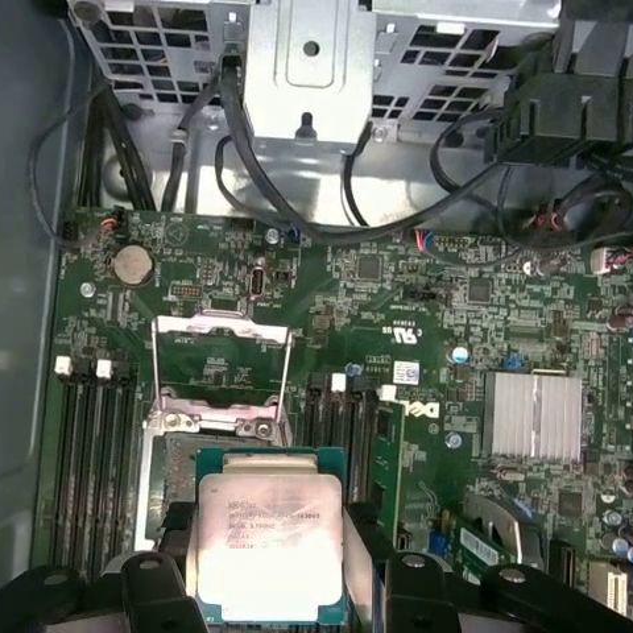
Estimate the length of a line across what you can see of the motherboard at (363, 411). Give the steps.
Real size ≈ 30.1 cm
Edge pixels: (46, 388), (630, 432)
Size in pixels = √((630 - 46)² + (432 - 388)²) = 586 px
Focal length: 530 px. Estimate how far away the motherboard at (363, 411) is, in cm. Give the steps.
Depth = focal length × real size / size in pixels = 530 × 30.1 / 586 = 27.2 cm
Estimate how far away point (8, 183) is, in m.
0.22
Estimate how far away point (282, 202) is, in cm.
23.2
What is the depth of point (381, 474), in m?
0.25
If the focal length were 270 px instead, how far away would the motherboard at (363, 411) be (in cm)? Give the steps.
Depth = focal length × real size / size in pixels = 270 × 30.1 / 586 = 13.9 cm
